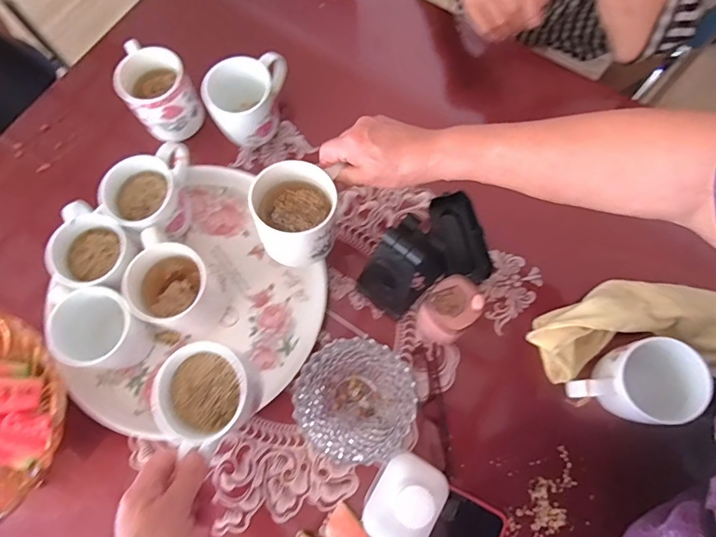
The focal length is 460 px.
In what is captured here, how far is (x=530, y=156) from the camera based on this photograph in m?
0.36

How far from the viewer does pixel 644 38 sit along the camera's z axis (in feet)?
1.81

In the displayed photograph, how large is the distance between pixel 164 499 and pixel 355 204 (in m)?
0.36

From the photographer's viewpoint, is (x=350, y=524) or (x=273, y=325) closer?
(x=350, y=524)

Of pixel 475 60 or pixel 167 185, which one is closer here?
pixel 167 185

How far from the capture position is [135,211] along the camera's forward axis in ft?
1.67

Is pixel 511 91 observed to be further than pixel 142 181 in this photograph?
Yes

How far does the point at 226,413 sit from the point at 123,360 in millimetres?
167

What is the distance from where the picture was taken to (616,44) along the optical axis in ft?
1.88

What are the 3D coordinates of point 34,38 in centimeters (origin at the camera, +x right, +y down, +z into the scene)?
(-72.5, -51.5, 103.0)

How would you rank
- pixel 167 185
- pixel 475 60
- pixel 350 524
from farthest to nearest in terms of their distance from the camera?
pixel 475 60
pixel 167 185
pixel 350 524

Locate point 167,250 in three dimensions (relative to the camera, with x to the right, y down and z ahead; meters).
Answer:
(-0.195, -0.018, 0.471)

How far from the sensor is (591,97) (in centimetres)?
68.6

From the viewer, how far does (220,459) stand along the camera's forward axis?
485mm

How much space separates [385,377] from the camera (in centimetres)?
49.2

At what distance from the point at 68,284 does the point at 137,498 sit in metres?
0.24

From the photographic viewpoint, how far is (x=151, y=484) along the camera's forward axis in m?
0.35

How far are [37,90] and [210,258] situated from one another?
0.81m

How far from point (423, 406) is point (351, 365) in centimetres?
8.8

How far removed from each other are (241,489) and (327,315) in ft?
0.66

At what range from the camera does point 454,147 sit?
0.39 metres

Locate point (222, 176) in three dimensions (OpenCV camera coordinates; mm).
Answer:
(-165, -112, 561)

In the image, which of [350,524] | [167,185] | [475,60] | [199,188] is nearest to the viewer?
[350,524]
